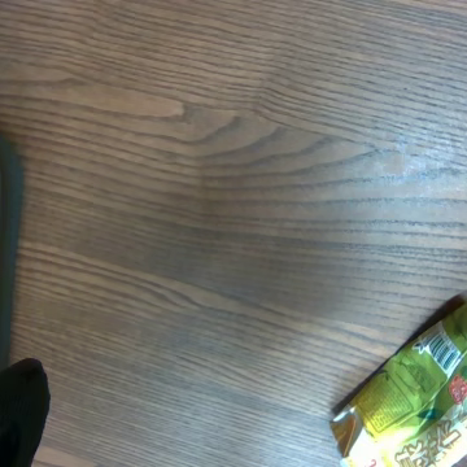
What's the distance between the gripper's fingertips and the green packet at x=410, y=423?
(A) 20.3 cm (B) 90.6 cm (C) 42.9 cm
A
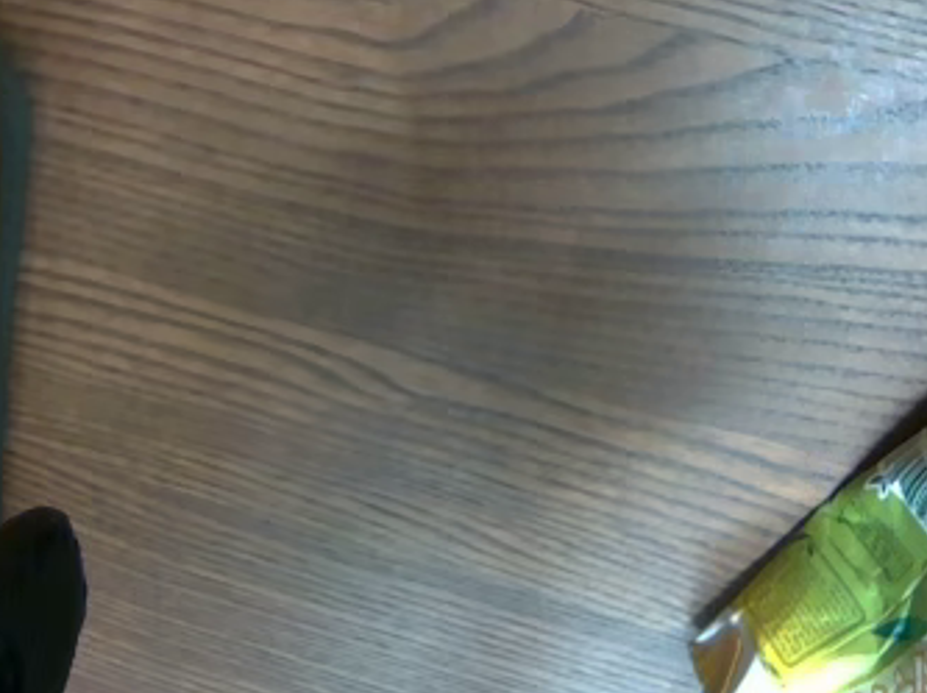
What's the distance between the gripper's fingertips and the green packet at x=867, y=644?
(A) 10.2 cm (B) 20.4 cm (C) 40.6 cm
B
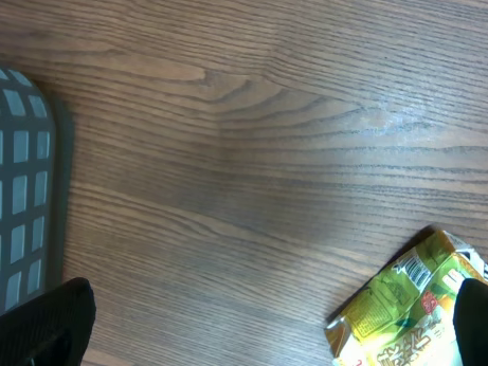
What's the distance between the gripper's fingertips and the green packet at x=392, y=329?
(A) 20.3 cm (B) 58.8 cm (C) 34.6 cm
A
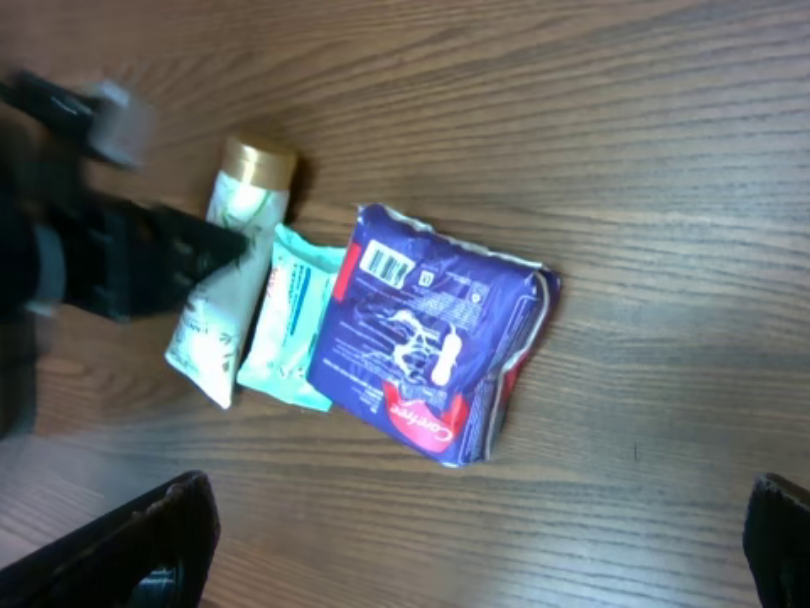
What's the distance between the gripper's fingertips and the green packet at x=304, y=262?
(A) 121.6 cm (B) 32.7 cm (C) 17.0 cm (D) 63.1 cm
B
